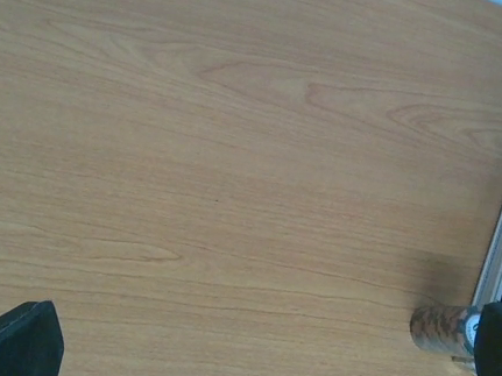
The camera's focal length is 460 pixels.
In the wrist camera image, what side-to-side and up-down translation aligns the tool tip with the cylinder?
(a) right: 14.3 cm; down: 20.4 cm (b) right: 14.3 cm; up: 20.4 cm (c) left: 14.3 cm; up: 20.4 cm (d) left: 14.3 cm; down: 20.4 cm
a
